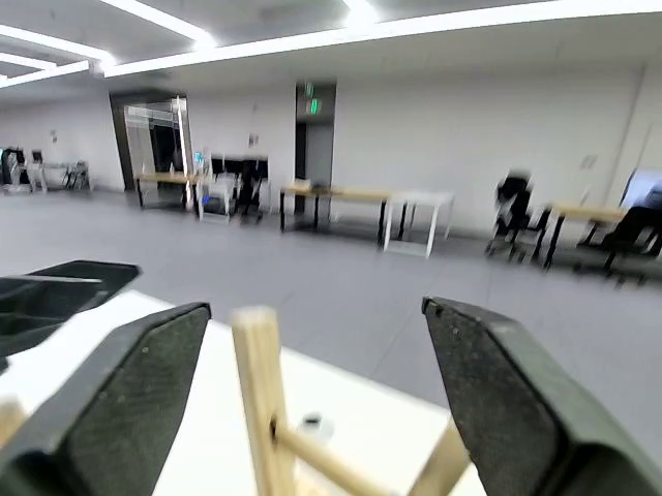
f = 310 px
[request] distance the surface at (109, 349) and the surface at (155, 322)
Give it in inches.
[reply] 0.4 in
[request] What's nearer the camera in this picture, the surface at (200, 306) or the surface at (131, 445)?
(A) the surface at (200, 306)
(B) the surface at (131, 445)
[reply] B
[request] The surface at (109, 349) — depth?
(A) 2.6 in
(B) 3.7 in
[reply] A
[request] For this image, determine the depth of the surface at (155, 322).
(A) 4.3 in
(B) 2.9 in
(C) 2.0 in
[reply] B
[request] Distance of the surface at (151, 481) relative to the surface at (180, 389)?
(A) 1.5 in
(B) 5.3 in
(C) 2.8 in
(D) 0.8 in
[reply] D
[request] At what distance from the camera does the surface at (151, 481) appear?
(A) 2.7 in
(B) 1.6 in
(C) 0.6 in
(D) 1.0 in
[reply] A
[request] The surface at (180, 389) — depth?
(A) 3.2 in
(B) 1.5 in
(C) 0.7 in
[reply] A
